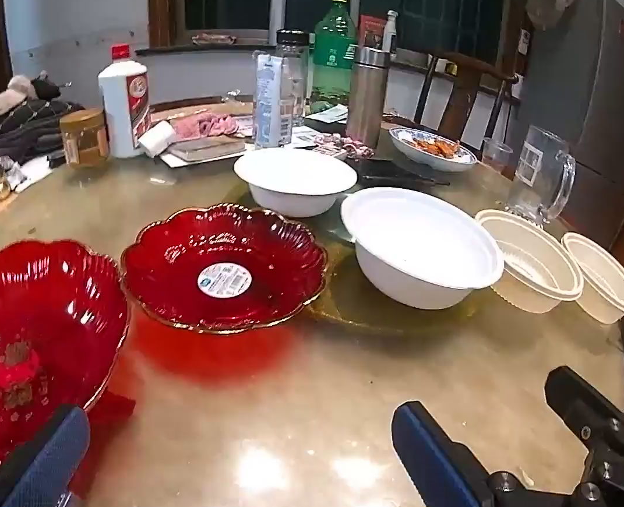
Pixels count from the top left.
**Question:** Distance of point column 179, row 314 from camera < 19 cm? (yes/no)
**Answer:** no

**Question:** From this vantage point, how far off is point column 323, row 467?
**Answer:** 20.8 cm

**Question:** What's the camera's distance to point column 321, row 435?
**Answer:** 22.7 cm

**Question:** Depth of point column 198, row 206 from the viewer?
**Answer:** 44.2 cm

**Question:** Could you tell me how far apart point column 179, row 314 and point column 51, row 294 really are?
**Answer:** 10.9 cm

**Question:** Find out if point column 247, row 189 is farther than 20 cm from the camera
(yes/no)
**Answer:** yes

